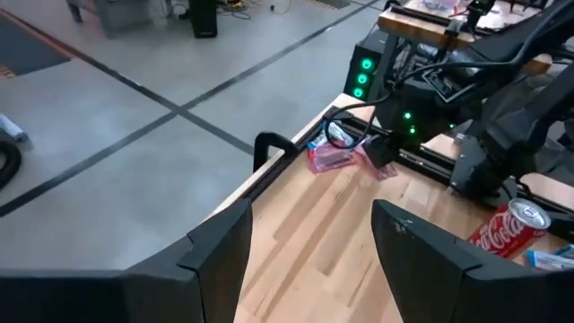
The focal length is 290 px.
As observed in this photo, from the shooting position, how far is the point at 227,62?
2.81m

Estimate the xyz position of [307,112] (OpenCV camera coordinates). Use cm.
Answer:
(14.7, -41.2, 232.7)

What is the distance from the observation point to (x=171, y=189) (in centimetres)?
163.8

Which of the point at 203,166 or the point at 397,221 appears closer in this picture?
the point at 397,221

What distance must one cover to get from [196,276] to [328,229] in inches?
18.91

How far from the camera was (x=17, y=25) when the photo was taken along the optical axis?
2897mm

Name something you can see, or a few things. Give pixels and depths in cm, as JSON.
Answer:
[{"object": "soda can", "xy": [511, 228], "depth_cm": 42.3}]

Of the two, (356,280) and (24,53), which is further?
(24,53)

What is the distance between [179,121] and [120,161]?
50.4 centimetres

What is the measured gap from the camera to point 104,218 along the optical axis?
1.46 metres

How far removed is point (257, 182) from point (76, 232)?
1304mm

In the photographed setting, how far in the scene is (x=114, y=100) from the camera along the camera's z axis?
87.10 inches

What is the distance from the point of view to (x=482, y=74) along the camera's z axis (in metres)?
0.39

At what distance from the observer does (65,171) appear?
5.439 feet

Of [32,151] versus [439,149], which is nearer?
[439,149]

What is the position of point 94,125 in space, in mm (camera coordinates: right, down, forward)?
(-1333, -268, 1976)

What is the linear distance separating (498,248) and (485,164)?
18.4 centimetres

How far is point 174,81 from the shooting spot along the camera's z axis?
2478 mm
